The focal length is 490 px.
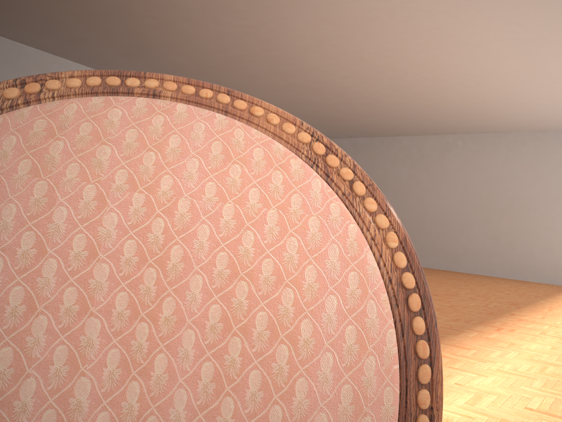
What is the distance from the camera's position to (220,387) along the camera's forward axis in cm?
27

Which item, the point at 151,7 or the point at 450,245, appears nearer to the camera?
the point at 151,7

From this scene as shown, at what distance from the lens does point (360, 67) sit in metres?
9.34

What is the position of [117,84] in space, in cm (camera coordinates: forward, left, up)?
(32, 11, 9)

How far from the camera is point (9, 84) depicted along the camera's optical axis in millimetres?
308

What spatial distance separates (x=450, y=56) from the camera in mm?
8372

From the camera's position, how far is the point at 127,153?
0.29 m

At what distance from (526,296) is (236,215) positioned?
31.1 ft

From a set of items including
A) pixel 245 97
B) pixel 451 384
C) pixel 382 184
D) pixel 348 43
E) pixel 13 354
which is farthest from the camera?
pixel 382 184

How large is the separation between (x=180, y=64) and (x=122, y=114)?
10625mm

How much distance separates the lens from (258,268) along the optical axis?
278mm

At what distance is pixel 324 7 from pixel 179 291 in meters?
7.40

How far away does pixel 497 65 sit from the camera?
28.0ft

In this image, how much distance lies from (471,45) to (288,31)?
2952mm

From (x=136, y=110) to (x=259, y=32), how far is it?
8383 millimetres

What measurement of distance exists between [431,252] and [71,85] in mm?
14965

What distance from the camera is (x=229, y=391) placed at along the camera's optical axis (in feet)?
0.88

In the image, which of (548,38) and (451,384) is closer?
(451,384)

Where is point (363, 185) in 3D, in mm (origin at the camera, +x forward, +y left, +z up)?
(318, -54, 20)

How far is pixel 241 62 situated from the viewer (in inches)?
384

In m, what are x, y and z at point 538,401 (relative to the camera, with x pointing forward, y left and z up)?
(2.71, -1.43, -1.02)

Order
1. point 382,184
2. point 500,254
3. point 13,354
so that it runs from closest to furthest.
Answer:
1. point 13,354
2. point 500,254
3. point 382,184
